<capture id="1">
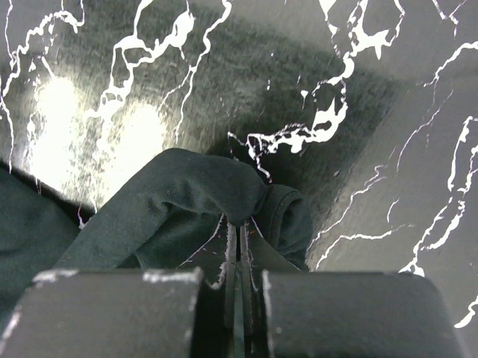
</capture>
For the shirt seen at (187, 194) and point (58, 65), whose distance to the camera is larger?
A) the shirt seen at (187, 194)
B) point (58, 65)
B) point (58, 65)

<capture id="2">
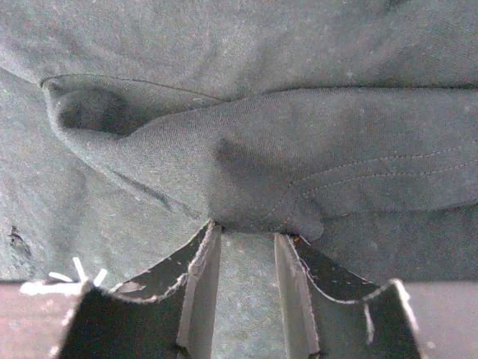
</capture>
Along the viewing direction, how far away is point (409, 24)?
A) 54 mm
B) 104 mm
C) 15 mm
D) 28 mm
B) 104 mm

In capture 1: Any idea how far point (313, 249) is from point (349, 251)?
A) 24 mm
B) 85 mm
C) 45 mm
A) 24 mm

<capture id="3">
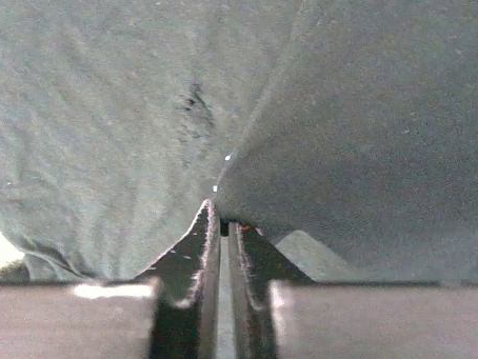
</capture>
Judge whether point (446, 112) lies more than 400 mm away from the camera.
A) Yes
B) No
B) No

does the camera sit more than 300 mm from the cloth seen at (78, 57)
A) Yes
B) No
B) No

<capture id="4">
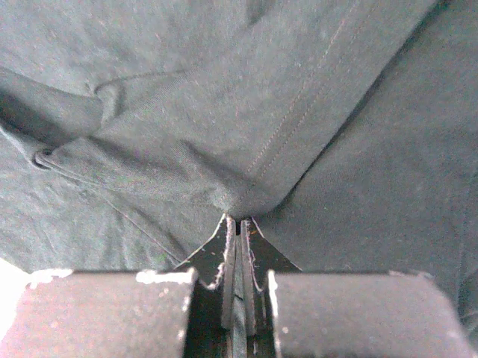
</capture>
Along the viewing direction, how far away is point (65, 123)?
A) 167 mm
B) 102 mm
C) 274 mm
A) 167 mm

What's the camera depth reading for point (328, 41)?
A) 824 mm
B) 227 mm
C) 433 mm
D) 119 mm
D) 119 mm

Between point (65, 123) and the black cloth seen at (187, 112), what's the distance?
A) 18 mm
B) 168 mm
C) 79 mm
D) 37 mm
C) 79 mm

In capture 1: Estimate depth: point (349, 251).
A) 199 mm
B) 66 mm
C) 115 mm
A) 199 mm

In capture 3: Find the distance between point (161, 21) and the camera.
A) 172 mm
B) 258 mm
A) 172 mm

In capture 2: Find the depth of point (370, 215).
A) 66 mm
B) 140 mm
B) 140 mm

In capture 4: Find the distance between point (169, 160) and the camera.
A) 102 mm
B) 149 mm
B) 149 mm

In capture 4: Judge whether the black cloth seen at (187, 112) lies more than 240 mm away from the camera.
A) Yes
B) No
B) No

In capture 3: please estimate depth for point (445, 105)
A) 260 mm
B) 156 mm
B) 156 mm

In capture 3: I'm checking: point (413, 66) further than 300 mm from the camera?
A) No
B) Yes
A) No

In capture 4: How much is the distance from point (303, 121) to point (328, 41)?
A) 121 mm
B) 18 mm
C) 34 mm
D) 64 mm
C) 34 mm

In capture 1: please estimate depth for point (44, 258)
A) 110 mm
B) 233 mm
B) 233 mm

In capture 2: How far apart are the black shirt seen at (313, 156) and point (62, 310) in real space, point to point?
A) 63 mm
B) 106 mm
B) 106 mm

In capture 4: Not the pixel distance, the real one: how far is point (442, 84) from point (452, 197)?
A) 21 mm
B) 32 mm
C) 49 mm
C) 49 mm

